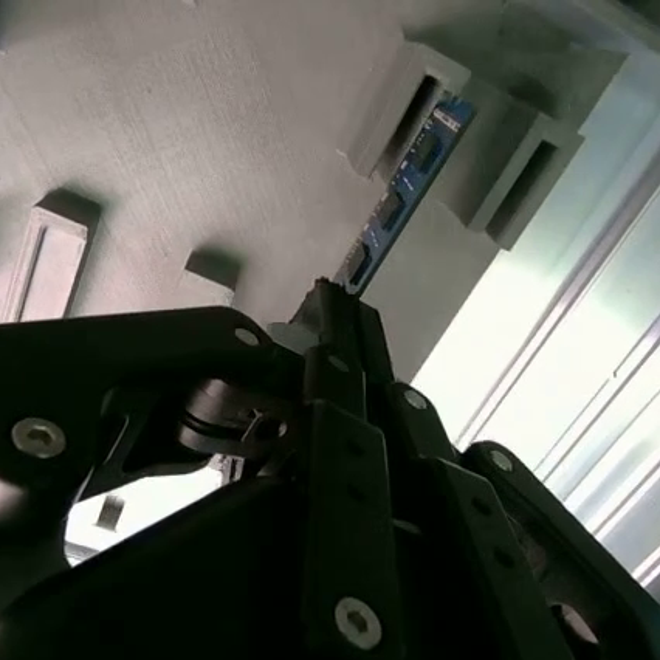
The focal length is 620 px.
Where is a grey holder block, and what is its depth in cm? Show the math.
Location: (61, 228)
Opposite edges: (22, 252), (80, 269)
Apparent size = √((80 - 22)² + (269 - 252)²) = 60 px
Physical size ≈ 1.7 cm
Depth = focal length × physical size / apparent size = 620 × 1.7 / 60 = 17.6 cm
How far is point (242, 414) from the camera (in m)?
0.114
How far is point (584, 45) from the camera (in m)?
0.168
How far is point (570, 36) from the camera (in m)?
0.166
